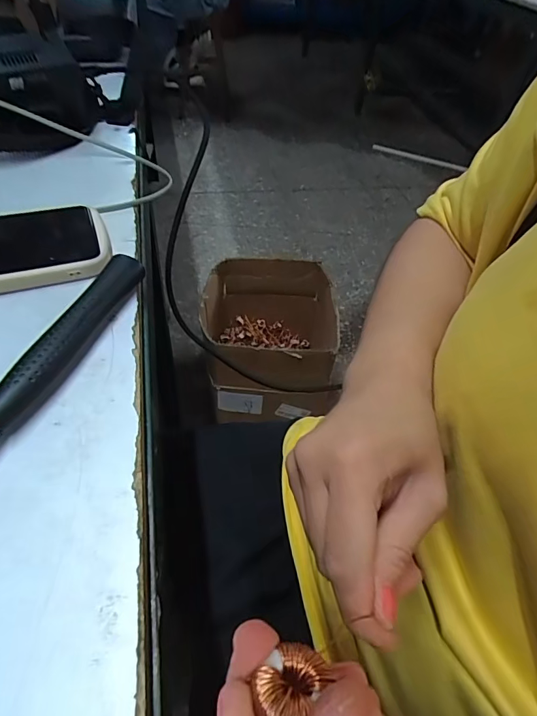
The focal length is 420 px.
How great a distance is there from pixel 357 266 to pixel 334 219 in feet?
0.948

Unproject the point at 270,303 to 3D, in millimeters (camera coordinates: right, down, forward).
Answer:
(6, -143, 1088)

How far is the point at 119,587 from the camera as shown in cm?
16.8

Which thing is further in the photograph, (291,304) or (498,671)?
(291,304)

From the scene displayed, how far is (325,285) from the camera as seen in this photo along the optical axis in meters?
1.017

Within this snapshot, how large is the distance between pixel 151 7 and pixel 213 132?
55.1cm

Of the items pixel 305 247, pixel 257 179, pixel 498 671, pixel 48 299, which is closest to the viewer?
pixel 498 671

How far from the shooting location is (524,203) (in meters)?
0.230

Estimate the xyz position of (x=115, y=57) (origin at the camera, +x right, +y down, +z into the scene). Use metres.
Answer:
(-0.209, -0.412, 0.569)

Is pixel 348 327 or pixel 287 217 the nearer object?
pixel 348 327

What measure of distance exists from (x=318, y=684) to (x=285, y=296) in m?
0.988

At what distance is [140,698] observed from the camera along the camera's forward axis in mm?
147

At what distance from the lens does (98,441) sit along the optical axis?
0.207 metres

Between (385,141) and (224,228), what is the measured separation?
42.29 inches

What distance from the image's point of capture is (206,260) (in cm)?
143.8

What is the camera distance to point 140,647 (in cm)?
15.6

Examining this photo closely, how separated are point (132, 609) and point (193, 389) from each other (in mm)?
791

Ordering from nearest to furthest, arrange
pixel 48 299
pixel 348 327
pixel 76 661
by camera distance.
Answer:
pixel 76 661, pixel 48 299, pixel 348 327

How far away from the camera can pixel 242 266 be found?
3.243 ft

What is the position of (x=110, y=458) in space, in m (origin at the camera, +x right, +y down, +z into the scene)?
(-0.077, 0.049, 0.201)

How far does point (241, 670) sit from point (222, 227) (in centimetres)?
160.2

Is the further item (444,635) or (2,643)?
(444,635)

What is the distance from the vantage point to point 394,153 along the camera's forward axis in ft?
6.894
